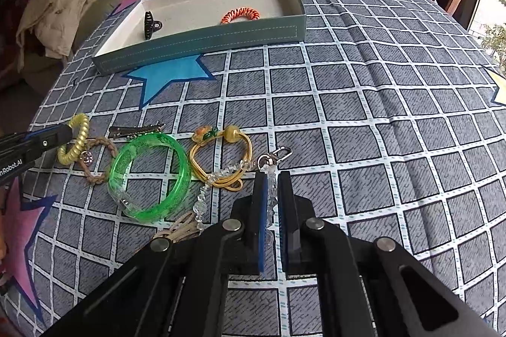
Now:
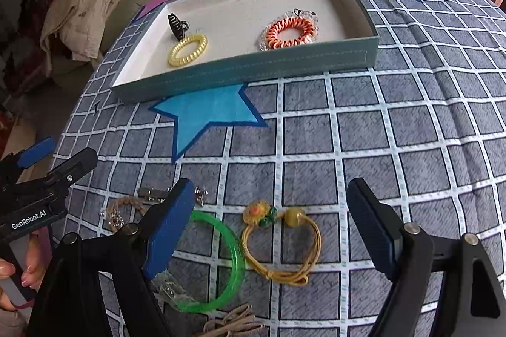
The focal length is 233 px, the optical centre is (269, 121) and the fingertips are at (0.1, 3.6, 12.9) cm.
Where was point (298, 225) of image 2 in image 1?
[234, 140]
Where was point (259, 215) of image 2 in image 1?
[204, 132]
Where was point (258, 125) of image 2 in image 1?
[208, 79]
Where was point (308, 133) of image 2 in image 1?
[246, 82]
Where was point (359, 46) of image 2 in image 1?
[290, 22]
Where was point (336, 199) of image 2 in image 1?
[265, 123]
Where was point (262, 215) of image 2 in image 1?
[206, 131]
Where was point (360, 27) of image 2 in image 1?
[295, 12]
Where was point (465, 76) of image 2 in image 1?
[386, 47]
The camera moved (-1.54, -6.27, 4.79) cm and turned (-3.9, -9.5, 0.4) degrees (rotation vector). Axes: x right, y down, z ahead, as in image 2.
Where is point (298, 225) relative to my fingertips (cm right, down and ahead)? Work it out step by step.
Same point in image 1: (234, 140)
Lens distortion: too large to triangulate
Estimated depth ≈ 13.5 cm
Right of the camera ≈ 1.8 cm
Down from the camera ≈ 6.6 cm
From the fingertips = (right, down, depth) − fingertips = (1.8, 6.6, 13.5) − (0.1, 3.6, 12.9) = (1.7, 3.0, 0.6) cm
Between the fingers? no
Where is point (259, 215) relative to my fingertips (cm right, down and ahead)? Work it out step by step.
Same point in image 1: (204, 132)
Lens distortion: small
With the camera's turn undone = (204, 132) rotated by (3.9, 9.5, -0.4) degrees = (244, 116)
Parallax in y = 116 − 215 = -99 px
Pixels from centre = 116 − 121 = -5 px
Depth = (focal length × move down − pixels from centre × move ahead) ÷ parallax = (233 × (-6.27) − (-5) × 4.79) ÷ (-99) = (-1460.91 − (-23.95)) ÷ (-99) = -1436.96 ÷ (-99) = 14.5 cm
Right of the camera ≈ -0.7 cm
Down from the camera ≈ 6.2 cm
From the fingertips = (right, down, depth) − fingertips = (-0.7, 6.2, 14.5) − (0.1, 3.6, 12.9) = (-0.8, 2.6, 1.6) cm
Between the fingers? no
